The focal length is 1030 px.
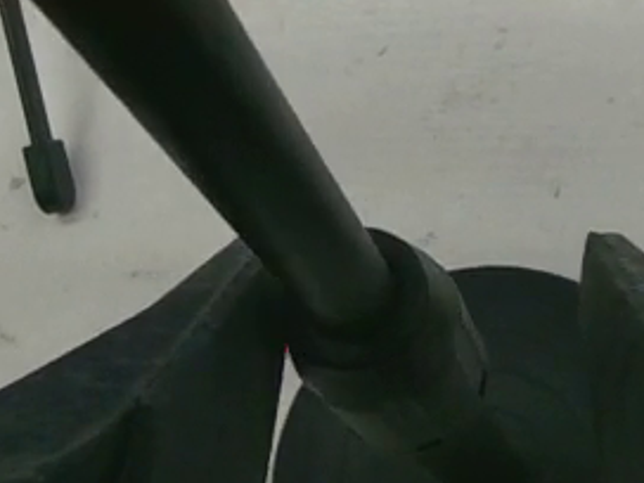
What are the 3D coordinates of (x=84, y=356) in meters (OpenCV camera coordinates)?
(-0.022, 0.011, 0.103)

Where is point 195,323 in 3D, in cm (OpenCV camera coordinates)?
(-1.2, 0.8, 10.9)

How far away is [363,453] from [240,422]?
0.150 metres

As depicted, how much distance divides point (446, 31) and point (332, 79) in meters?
0.038

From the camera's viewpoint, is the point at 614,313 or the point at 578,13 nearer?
the point at 614,313

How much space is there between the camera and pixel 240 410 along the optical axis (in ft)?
0.393

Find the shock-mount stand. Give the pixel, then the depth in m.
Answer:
(391,339), 0.138 m

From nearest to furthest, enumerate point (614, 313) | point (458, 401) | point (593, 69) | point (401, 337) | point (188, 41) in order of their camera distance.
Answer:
1. point (188, 41)
2. point (614, 313)
3. point (401, 337)
4. point (458, 401)
5. point (593, 69)

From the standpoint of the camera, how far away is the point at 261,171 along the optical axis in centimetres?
10.3

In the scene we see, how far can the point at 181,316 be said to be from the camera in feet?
0.368

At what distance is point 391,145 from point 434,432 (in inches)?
5.73

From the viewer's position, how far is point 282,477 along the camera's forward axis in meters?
0.270

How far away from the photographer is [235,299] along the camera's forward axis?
11.8 cm

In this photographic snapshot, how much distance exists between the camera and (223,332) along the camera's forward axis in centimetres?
11.1

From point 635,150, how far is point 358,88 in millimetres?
86

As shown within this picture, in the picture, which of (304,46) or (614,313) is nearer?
(614,313)

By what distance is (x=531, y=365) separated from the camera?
263 millimetres

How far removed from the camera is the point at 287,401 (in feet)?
0.927
